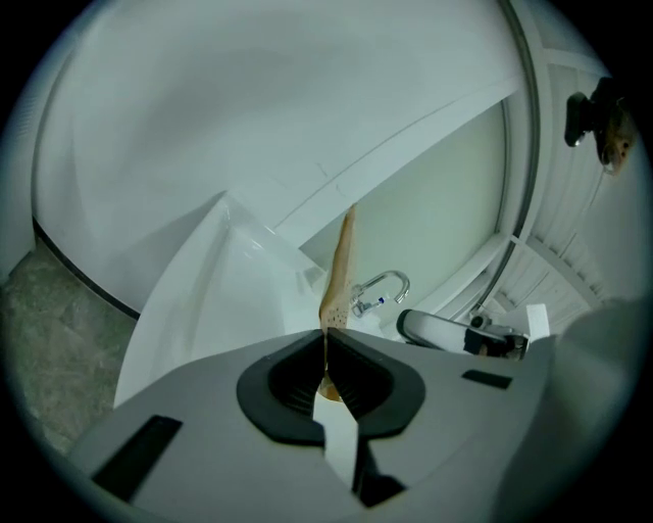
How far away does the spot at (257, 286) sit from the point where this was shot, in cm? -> 28.2 centimeters
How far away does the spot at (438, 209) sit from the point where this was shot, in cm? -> 75.2 centimeters
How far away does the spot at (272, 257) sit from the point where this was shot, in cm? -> 39.2 centimeters
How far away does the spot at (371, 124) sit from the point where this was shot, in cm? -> 29.3 centimeters
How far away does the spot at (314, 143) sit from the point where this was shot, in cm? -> 29.2 centimeters
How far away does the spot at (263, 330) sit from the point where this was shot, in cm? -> 22.8 centimeters
